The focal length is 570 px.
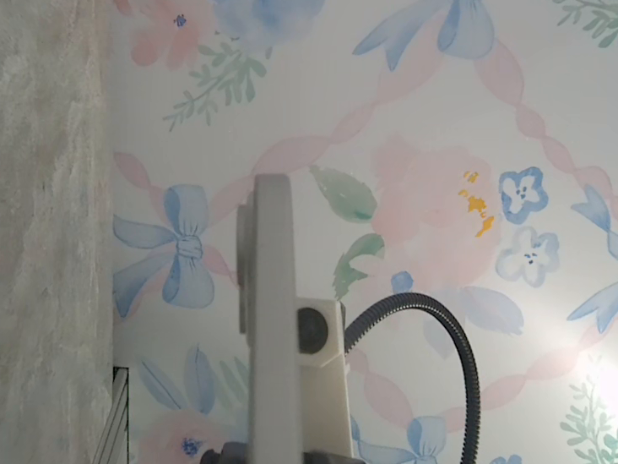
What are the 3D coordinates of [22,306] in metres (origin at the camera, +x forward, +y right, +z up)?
(0.334, -0.172, -0.041)

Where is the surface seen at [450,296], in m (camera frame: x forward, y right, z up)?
(0.705, 0.165, -0.068)

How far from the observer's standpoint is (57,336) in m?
0.41

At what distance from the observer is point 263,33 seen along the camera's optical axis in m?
0.59

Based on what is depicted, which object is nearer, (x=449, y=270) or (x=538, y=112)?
(x=538, y=112)

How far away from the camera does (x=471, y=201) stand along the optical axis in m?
0.67

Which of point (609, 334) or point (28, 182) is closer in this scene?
point (28, 182)

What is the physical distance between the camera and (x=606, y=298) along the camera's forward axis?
0.72m

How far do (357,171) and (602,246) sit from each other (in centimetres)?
30.5

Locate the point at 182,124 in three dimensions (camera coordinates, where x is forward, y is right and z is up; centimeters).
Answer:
(61.2, -14.2, 11.2)

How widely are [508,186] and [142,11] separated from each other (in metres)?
0.45

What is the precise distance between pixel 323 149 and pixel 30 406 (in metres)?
0.38

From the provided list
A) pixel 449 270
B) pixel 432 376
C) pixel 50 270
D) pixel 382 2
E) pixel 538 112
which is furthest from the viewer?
pixel 432 376

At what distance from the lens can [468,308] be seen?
28.05 inches

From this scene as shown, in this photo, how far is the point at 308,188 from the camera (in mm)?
648

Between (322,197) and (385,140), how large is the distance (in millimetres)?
93

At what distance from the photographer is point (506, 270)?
701 mm

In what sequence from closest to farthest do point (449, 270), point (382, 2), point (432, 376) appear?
point (382, 2) < point (449, 270) < point (432, 376)

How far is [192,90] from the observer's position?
0.60 metres

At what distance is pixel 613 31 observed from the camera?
2.050 ft

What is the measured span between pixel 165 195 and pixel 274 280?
563 millimetres

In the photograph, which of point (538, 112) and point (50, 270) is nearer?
point (50, 270)

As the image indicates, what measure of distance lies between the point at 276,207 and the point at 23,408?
0.32 m
